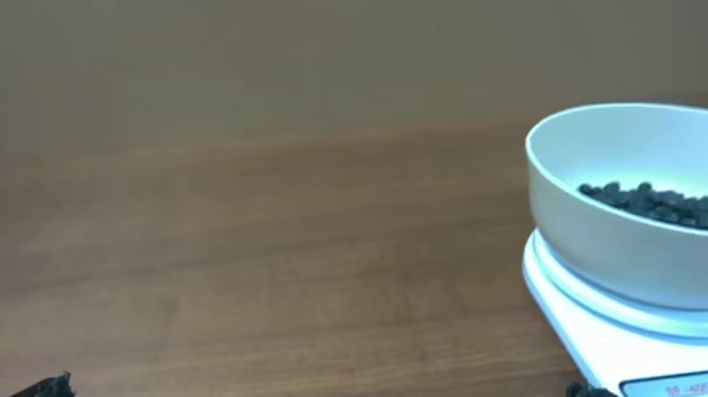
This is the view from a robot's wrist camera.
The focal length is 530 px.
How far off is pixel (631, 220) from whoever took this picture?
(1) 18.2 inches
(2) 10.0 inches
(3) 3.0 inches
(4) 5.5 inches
2
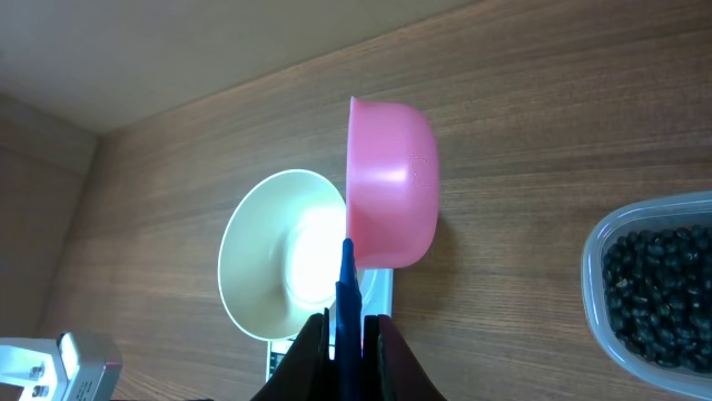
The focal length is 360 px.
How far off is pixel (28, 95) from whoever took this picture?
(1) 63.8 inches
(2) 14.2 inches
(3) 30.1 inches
3
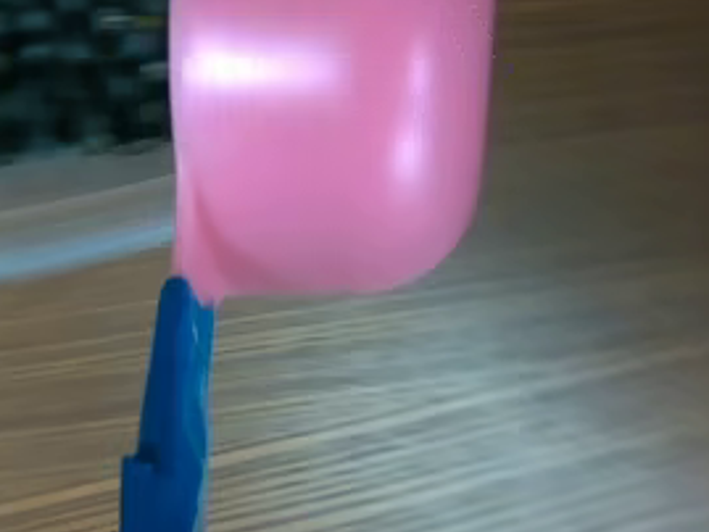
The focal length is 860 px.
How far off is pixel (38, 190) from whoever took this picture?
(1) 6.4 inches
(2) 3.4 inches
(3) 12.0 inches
1
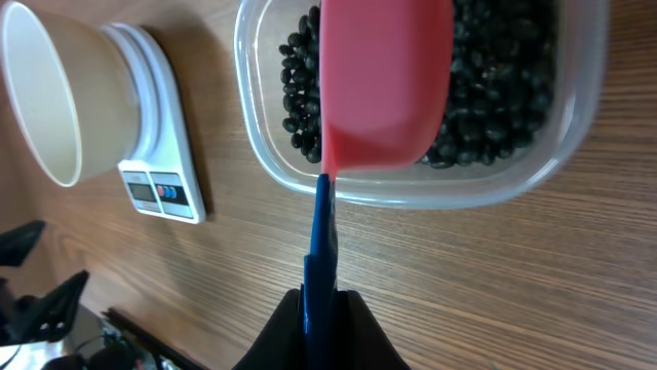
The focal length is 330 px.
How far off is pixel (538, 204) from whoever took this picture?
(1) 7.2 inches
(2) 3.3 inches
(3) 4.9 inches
1
